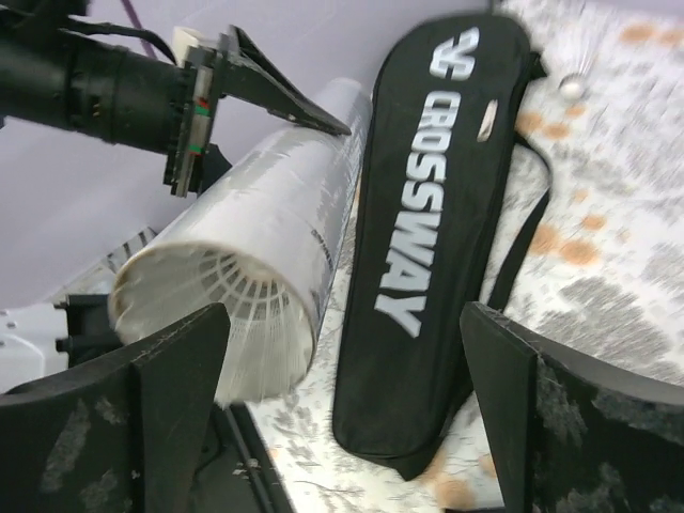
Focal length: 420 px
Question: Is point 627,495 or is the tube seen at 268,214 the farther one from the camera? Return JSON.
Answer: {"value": "tube seen at 268,214"}

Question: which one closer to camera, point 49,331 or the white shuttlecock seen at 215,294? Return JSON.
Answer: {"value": "white shuttlecock seen at 215,294"}

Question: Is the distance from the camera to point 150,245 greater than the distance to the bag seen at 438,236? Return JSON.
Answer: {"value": false}

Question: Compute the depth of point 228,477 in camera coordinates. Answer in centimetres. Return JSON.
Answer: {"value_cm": 38.7}

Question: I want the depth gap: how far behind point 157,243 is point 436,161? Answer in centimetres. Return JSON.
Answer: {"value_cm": 38.8}

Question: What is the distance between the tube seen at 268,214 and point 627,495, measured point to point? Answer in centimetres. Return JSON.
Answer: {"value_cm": 11.9}

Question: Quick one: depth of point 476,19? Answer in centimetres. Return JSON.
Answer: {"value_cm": 66.2}

